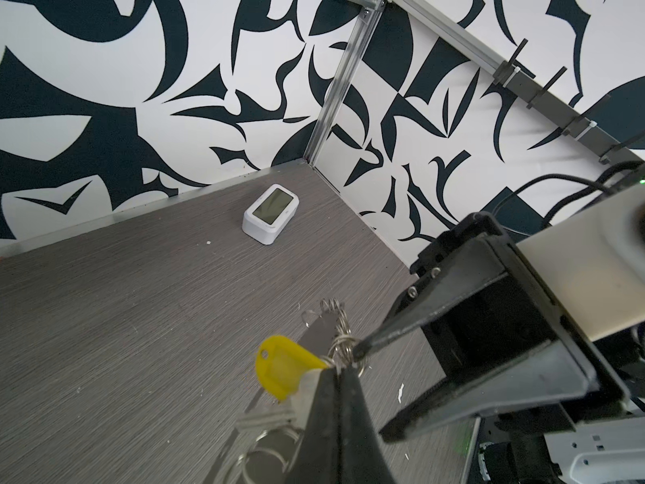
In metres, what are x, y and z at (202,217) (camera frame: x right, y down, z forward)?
(-0.246, -0.050, 0.574)

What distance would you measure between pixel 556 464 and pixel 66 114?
2.658ft

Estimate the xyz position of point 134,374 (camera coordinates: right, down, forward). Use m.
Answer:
(-0.252, 0.166, 0.386)

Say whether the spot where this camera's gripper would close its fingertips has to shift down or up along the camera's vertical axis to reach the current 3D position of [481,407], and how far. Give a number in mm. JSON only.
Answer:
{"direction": "down", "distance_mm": 21}

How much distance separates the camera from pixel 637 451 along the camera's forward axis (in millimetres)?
317

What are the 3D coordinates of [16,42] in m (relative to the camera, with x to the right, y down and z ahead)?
(-0.326, -0.199, 0.299)

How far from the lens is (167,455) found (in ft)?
1.163

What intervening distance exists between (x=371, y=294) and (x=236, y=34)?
545 mm

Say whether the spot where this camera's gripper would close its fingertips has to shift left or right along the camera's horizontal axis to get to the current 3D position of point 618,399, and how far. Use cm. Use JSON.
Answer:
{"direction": "right", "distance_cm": 12.5}

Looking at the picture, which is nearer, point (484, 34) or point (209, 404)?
point (209, 404)

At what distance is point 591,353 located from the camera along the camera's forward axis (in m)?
0.120

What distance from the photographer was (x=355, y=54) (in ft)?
2.179

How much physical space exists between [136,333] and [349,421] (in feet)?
1.469

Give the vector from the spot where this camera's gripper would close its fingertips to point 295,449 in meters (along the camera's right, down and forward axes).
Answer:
(-0.027, 0.120, 0.146)

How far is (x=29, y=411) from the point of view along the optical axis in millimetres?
333

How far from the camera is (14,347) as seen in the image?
0.358 metres

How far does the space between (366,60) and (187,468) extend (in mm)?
813

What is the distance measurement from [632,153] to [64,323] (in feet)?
2.960

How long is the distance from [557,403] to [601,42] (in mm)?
600

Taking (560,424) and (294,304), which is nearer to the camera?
(560,424)

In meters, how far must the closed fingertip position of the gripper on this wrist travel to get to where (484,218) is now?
0.117

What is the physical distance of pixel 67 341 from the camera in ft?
1.247

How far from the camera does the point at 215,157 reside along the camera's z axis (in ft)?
2.006

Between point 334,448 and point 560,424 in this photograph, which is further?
point 560,424

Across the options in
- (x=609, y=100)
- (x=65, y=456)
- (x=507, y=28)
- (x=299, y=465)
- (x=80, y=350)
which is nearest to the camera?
(x=299, y=465)

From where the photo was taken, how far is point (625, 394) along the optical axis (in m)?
0.112

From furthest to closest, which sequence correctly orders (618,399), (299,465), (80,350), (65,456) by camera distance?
(80,350), (65,456), (618,399), (299,465)
